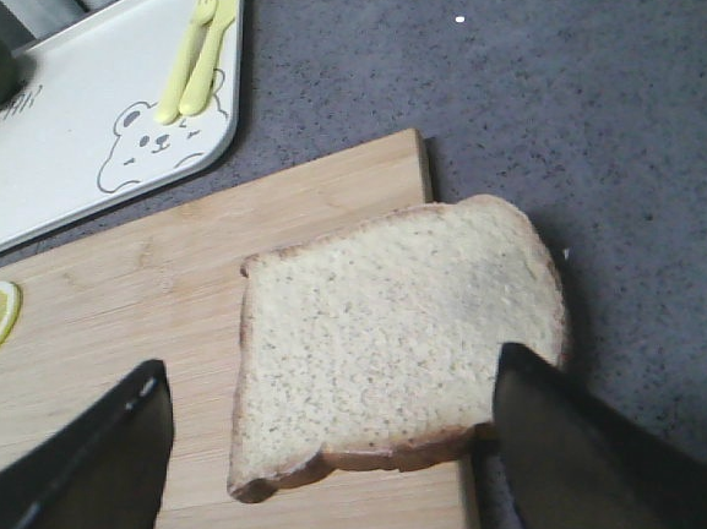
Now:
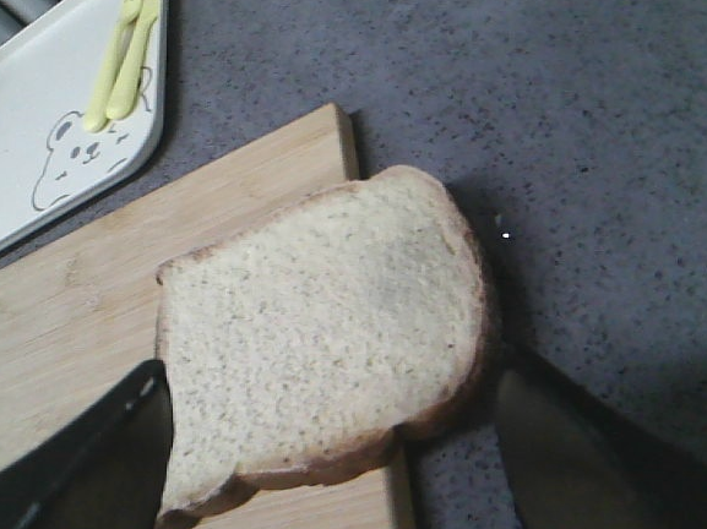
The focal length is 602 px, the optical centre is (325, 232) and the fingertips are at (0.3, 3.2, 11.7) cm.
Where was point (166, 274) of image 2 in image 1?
[251, 267]
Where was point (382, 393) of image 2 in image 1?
[465, 395]
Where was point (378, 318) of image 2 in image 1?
[461, 329]
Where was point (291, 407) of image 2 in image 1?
[375, 398]
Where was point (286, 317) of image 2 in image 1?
[371, 318]
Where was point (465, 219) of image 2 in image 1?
[547, 250]
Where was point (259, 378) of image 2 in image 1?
[344, 370]
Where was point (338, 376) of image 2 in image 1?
[422, 376]
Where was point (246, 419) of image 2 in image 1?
[332, 405]
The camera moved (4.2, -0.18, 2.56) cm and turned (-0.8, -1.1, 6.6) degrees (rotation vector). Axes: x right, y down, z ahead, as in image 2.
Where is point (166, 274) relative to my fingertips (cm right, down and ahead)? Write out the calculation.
Match in image 1: (251, 267)
Lens distortion: small
With the camera's turn undone = (251, 267) rotated by (0.8, 1.1, -6.6) degrees = (267, 266)
Disparity in x = 267 − 166 = 101 px
Pixels from centre = 267 − 325 = -58 px
Depth = (focal length × move right − pixels from centre × move ahead) ÷ disparity = (602 × 4.2 − (-58) × 2.56) ÷ 101 = (2528.4 − (-148.48)) ÷ 101 = 2676.88 ÷ 101 = 26.5 cm
Right of the camera = (x − centre x) × depth ÷ focal length = (166 − 325) × 26.5 ÷ 602 = -7.0 cm
Down from the camera = (y − centre y) × depth ÷ focal length = (274 − 232) × 26.5 ÷ 602 = 1.8 cm
Offset = (right, down, depth) − fingertips = (-7.0, 1.8, 26.5) − (0.3, 3.2, 11.7) = (-7.3, -1.4, 14.8) cm
Between the fingers? no
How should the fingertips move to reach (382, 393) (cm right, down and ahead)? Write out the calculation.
Match in image 1: (465, 395)
Lens distortion: small
With the camera's turn undone = (465, 395) rotated by (0.8, 1.1, -6.6) degrees = (494, 369)
Disparity in x = 494 − 382 = 112 px
Pixels from centre = 494 − 325 = 169 px
Depth = (focal length × move right − pixels from centre × move ahead) ÷ disparity = (602 × 4.2 − 169 × 2.56) ÷ 112 = (2528.4 − 432.64) ÷ 112 = 2095.76 ÷ 112 = 18.7 cm
Right of the camera = (x − centre x) × depth ÷ focal length = (382 − 325) × 18.7 ÷ 602 = 1.8 cm
Down from the camera = (y − centre y) × depth ÷ focal length = (393 − 232) × 18.7 ÷ 602 = 5.0 cm
Offset = (right, down, depth) − fingertips = (1.8, 5.0, 18.7) − (0.3, 3.2, 11.7) = (1.5, 1.8, 7.0) cm
Between the fingers? no
